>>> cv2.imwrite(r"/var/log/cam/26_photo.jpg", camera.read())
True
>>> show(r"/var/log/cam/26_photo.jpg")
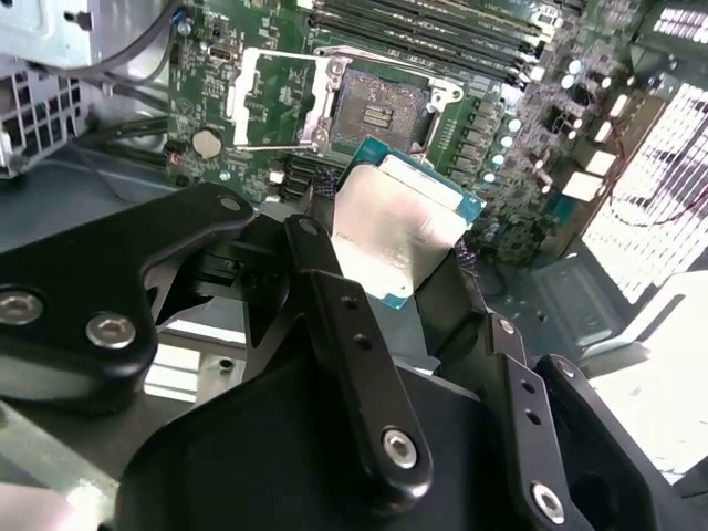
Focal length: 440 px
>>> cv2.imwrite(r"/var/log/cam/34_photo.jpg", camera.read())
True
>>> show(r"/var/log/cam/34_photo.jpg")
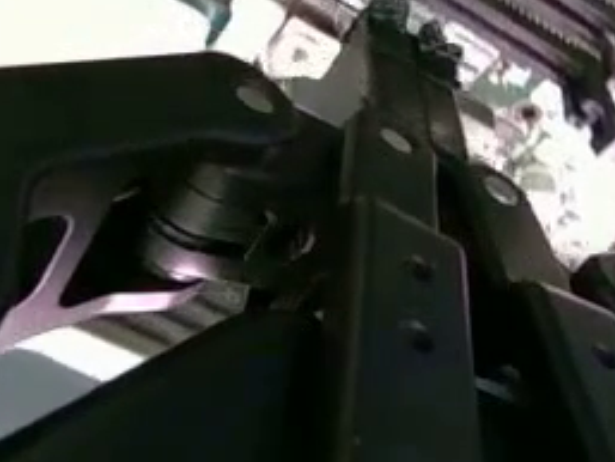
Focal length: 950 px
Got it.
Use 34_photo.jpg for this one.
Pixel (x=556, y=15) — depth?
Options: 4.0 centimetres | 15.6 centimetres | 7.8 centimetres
15.6 centimetres

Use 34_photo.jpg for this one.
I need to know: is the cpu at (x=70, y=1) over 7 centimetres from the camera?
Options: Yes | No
Yes

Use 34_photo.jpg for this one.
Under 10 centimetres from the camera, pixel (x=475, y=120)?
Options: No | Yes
No

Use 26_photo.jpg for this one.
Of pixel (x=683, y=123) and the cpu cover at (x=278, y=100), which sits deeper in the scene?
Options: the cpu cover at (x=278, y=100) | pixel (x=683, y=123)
the cpu cover at (x=278, y=100)

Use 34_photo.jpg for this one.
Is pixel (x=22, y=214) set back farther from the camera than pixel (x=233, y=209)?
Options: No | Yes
No

